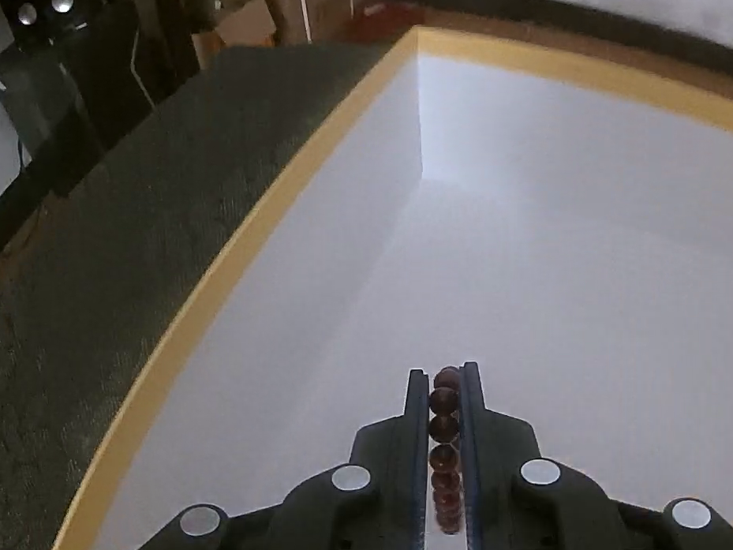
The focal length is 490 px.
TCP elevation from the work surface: 10 centimetres.
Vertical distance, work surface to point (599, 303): 0 centimetres.
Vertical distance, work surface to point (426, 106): 6 centimetres.
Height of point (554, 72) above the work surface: 10 centimetres.
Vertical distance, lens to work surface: 22 centimetres.
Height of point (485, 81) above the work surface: 8 centimetres.
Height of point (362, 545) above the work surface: 14 centimetres.
